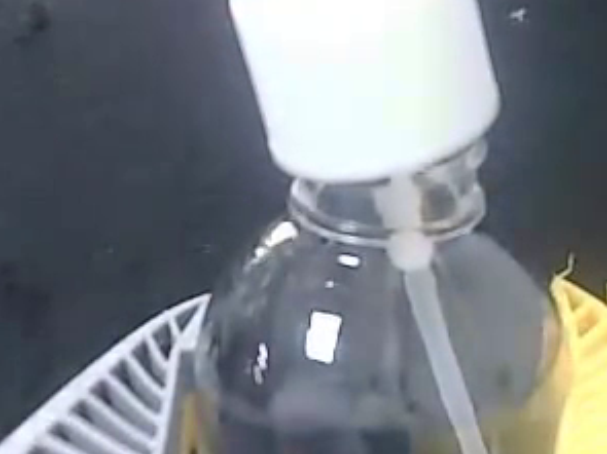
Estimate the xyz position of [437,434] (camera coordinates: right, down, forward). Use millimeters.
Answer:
(13, 21, 95)

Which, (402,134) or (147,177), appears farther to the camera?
(147,177)

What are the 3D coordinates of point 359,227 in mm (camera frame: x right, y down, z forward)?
(5, 0, 92)

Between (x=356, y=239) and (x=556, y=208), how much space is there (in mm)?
201

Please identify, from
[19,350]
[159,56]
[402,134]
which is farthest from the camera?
[159,56]

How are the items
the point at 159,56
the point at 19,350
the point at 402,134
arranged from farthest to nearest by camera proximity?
the point at 159,56
the point at 19,350
the point at 402,134

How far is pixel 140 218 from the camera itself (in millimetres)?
295

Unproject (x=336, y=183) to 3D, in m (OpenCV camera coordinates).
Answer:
(0.003, -0.004, 0.090)

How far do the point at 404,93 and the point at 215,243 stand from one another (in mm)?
205

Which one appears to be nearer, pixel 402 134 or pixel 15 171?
pixel 402 134

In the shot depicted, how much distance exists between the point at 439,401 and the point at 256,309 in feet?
0.072

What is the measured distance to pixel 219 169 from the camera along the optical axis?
0.311 m

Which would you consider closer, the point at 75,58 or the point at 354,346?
the point at 354,346

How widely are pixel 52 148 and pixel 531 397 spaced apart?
0.842 feet

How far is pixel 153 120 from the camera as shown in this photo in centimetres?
33.5

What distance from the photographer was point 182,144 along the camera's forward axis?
323 mm

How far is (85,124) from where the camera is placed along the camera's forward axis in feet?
1.102

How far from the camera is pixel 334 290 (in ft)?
0.314

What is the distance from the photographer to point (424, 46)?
0.082m

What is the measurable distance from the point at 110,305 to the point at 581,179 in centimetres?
14.8

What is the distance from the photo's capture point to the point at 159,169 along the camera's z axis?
0.313 meters

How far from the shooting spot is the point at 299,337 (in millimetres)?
97

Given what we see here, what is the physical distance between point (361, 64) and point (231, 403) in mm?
41
